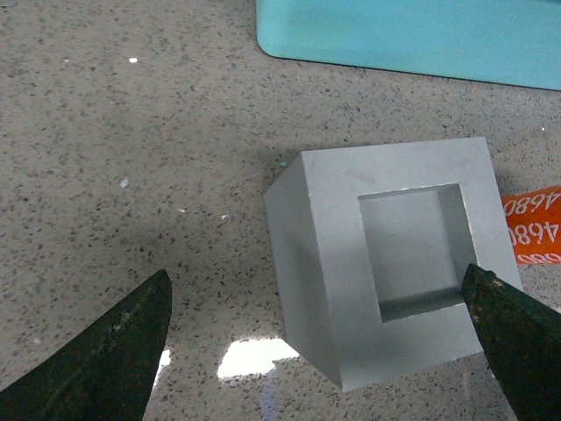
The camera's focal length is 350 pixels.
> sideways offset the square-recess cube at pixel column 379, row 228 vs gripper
That's 33 mm right.
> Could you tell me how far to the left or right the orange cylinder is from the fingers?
Roughly 135 mm right for the orange cylinder.
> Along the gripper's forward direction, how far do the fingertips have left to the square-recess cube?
Close to 51 mm.
